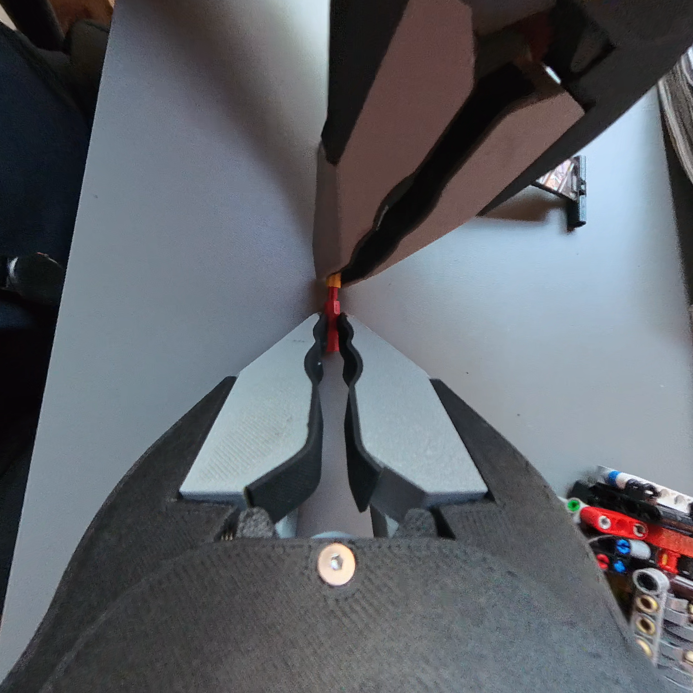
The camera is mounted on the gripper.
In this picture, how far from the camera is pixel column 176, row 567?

Around 4.8 centimetres

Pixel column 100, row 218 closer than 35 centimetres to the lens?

Yes

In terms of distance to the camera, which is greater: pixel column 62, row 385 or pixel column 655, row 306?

Pixel column 655, row 306

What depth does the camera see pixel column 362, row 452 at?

Around 7.2 centimetres

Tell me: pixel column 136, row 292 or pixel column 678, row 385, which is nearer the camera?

Pixel column 136, row 292

